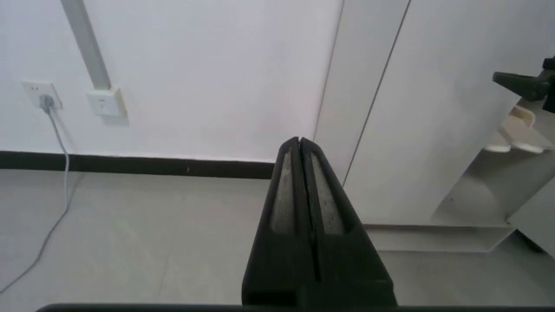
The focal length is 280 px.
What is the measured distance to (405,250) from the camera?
25.59 inches

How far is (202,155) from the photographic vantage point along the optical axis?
69.8cm

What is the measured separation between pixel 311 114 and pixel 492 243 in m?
0.53

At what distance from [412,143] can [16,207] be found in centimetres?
84.1

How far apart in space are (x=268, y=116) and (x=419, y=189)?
343 millimetres

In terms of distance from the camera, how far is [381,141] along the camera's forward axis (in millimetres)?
411

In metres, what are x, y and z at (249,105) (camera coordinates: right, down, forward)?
(-0.057, -0.119, 0.619)

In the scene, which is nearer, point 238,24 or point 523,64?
point 523,64

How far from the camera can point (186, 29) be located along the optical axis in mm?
515

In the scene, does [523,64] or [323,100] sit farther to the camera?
[323,100]

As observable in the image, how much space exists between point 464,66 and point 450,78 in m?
0.02

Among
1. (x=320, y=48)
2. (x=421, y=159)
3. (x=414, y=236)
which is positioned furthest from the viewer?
(x=414, y=236)

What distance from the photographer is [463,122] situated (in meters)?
0.40

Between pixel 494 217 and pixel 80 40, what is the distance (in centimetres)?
90.6

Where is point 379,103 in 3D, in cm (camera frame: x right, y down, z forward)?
(13.6, -7.3, 36.6)

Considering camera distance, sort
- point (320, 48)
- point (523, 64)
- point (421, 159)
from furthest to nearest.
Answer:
point (320, 48)
point (421, 159)
point (523, 64)

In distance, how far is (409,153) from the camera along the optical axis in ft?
1.43

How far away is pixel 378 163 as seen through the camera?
0.44m

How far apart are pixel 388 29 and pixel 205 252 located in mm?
532

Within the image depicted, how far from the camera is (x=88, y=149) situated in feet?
2.21

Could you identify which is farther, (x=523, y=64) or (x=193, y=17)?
(x=193, y=17)

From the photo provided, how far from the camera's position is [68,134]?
2.119 ft

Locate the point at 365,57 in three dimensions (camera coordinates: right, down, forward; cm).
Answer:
(12.6, -14.2, 38.8)
